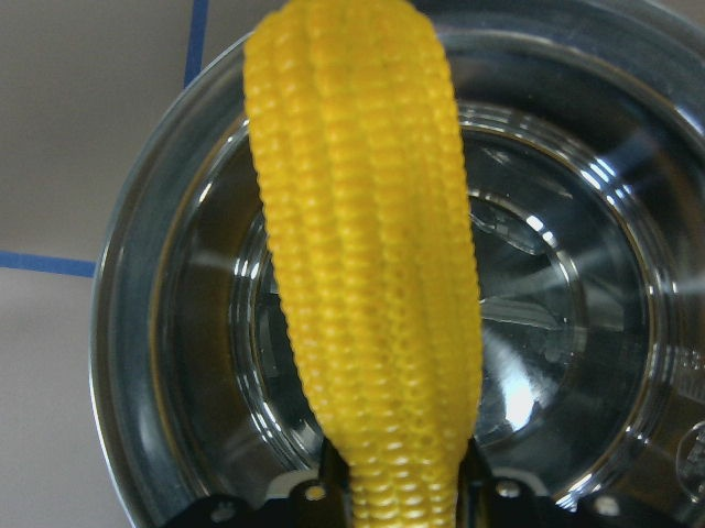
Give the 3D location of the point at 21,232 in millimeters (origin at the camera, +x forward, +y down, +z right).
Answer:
(326, -20, -215)

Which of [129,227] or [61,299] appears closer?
[129,227]

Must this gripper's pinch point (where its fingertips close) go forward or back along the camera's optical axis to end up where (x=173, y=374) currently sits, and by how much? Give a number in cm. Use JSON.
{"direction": "forward", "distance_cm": 3.8}

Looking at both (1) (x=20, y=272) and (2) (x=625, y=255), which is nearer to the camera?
(2) (x=625, y=255)

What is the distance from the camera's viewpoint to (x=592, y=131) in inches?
8.00

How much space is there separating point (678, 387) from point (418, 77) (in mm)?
191

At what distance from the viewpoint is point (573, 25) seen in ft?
0.540

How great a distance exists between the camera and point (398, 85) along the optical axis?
11.5 centimetres

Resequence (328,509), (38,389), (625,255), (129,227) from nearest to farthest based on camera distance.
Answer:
(328,509), (129,227), (625,255), (38,389)

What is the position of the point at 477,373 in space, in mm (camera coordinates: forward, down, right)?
(127, 28, 30)

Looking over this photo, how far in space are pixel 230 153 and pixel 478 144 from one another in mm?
119

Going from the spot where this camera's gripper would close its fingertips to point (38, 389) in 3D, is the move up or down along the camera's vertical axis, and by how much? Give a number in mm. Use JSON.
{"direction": "down", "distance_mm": 22}

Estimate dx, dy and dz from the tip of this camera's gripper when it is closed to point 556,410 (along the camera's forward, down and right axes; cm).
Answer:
(9.6, 1.6, 8.9)

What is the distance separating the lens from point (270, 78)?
4.62 inches

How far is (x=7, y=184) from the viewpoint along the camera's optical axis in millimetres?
328

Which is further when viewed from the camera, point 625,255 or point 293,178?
point 625,255

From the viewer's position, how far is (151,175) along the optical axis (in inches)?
6.99

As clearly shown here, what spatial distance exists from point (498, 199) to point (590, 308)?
71 millimetres

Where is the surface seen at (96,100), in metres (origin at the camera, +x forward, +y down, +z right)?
(0.322, -0.103, -0.165)

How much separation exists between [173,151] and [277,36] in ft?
0.254

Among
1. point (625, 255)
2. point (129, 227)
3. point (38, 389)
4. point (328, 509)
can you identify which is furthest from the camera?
point (38, 389)

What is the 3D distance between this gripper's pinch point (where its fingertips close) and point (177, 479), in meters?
0.085

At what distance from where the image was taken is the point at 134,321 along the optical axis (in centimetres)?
18.4

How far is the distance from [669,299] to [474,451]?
146 mm

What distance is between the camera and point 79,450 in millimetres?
314

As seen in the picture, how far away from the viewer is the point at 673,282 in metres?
0.221

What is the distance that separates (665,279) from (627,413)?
64 mm
